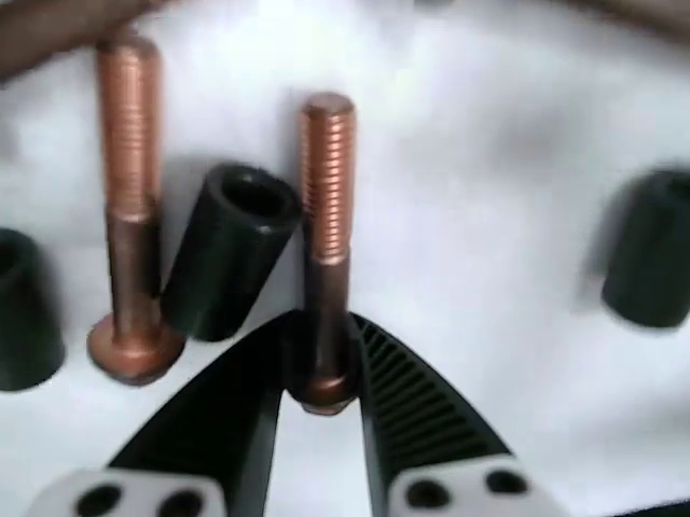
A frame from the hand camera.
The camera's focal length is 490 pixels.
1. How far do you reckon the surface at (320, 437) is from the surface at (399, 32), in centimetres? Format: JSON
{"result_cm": 14.8}
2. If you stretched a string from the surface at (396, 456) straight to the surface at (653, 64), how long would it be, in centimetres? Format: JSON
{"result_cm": 9.1}
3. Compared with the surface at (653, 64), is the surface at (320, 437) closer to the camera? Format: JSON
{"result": false}
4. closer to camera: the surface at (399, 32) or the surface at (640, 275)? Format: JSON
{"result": "surface at (399, 32)"}
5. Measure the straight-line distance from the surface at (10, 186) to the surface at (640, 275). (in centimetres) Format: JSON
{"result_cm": 14.8}
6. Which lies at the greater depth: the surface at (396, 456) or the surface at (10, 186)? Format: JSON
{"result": "surface at (10, 186)"}
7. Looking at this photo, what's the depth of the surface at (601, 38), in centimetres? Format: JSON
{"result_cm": 9.3}
